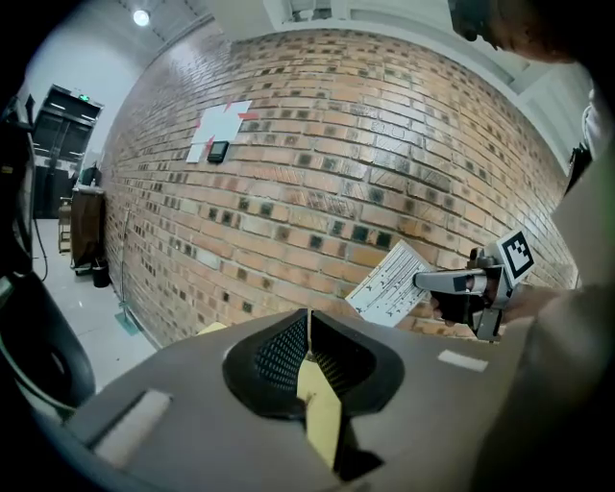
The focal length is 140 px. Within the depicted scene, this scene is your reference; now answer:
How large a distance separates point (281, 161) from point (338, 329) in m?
0.499

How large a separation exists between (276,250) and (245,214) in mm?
167

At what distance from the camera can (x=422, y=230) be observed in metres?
0.382

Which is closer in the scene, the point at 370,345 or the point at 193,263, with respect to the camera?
the point at 370,345

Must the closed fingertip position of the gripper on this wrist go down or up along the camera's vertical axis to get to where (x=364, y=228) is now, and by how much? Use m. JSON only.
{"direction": "up", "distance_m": 0.096}

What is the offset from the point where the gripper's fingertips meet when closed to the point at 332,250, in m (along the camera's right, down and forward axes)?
(0.065, -0.030, 0.322)

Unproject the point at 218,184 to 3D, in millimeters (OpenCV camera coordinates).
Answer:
(-350, -228, 489)

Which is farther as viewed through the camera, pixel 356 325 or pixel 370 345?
pixel 356 325

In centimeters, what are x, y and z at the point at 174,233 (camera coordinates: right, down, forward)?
(-64.3, -4.5, 54.8)

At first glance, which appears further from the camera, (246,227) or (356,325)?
(246,227)

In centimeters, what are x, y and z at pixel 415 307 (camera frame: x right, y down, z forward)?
(35.7, 21.9, 39.6)

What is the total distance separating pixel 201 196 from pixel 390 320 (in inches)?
28.70

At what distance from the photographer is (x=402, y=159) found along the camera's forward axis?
37.8 cm

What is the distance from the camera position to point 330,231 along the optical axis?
430 mm

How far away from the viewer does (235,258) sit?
1.609 feet

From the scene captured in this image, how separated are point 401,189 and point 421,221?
0.117m

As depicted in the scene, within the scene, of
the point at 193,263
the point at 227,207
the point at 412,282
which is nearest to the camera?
the point at 412,282

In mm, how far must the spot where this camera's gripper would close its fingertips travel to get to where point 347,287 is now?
351

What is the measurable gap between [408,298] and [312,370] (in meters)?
0.458

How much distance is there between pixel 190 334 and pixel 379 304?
92.1cm

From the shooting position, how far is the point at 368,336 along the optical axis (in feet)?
0.208

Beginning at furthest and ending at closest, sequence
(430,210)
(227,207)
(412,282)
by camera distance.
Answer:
(227,207), (430,210), (412,282)

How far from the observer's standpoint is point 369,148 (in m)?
0.394

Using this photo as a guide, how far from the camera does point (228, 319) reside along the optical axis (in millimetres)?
515

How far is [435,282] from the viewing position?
0.541 feet

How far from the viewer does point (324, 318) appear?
0.305ft

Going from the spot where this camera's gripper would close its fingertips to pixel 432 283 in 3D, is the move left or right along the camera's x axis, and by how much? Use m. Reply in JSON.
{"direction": "right", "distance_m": 0.171}
